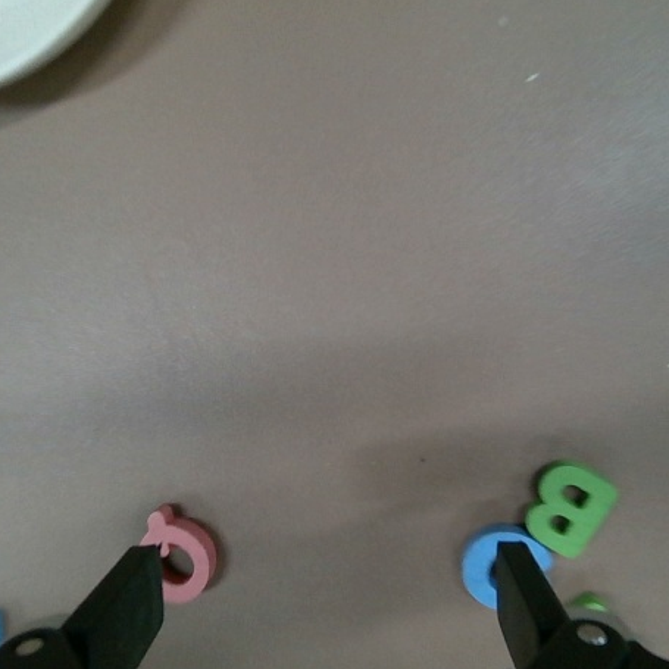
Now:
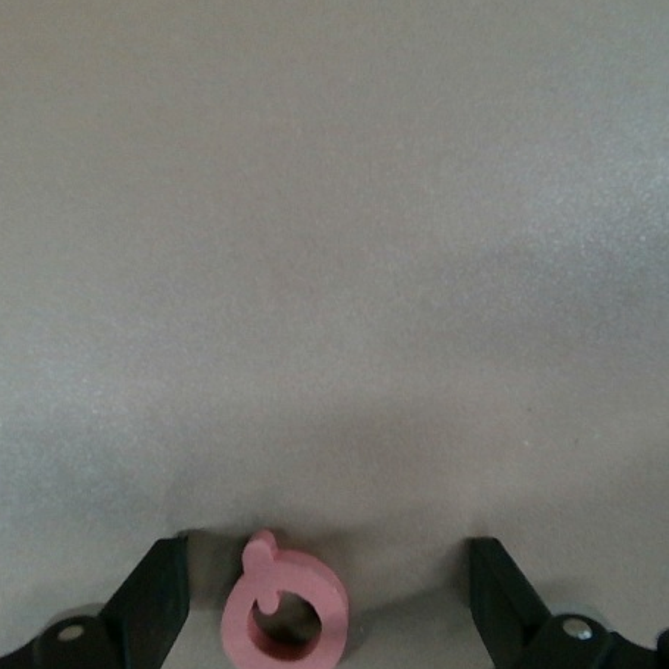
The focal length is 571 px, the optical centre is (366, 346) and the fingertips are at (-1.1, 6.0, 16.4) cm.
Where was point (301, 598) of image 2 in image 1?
[188, 548]
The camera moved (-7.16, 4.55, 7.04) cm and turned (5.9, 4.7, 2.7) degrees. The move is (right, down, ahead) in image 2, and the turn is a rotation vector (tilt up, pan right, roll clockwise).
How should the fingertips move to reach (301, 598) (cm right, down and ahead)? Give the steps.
Match in image 1: (188, 548)
Lens distortion: small
Corrected for the turn = (188, 548) rotated by (-5.9, -4.7, -2.7) degrees = (138, 634)
Disparity in x = 138 - 301 = -163 px
Pixels from centre = 138 - 366 = -228 px
Depth = (focal length * move right - pixels from centre * move ahead) / disparity = (571 * (-7.16) - (-228) * 7.04) / (-163) = (-4088.36 - (-1605.12)) / (-163) = -2483.24 / (-163) = 15.2 cm
Right of the camera = (x - centre x) * depth / focal length = (301 - 366) * 15.2 / 571 = -1.7 cm
Down from the camera = (y - centre y) * depth / focal length = (598 - 346) * 15.2 / 571 = 6.7 cm
Offset = (right, down, depth) - fingertips = (-1.7, 6.7, 15.2) - (-1.1, 6.0, 16.4) = (-0.6, 0.7, -1.2) cm
Would closing now pinch that exact spot? yes
